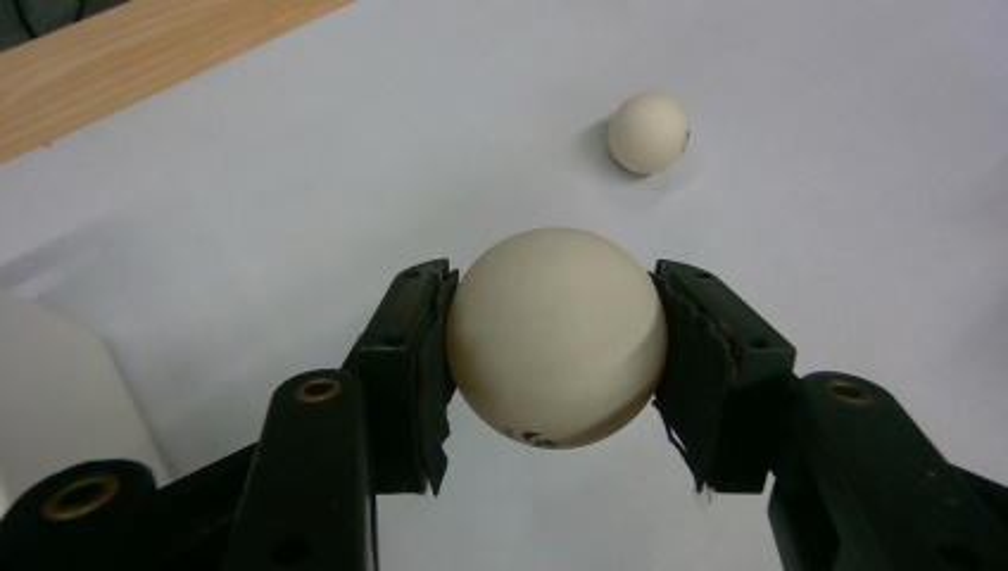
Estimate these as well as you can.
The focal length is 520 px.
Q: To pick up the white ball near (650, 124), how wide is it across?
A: 0.038 meters
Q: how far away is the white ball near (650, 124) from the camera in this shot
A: 0.248 meters
